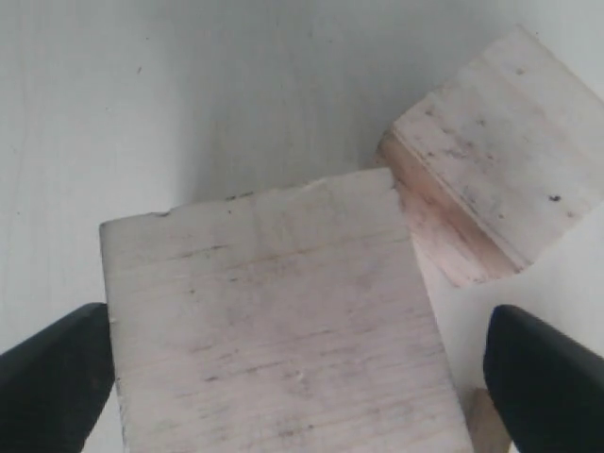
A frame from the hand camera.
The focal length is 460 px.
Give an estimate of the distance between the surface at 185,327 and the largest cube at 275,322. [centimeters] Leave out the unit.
2.2

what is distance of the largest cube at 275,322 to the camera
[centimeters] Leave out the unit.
11.5

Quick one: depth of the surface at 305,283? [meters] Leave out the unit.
0.117

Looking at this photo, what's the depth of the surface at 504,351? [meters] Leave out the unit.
0.112

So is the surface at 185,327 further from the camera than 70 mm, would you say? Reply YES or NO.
YES.

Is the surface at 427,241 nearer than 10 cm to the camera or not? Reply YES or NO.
NO.

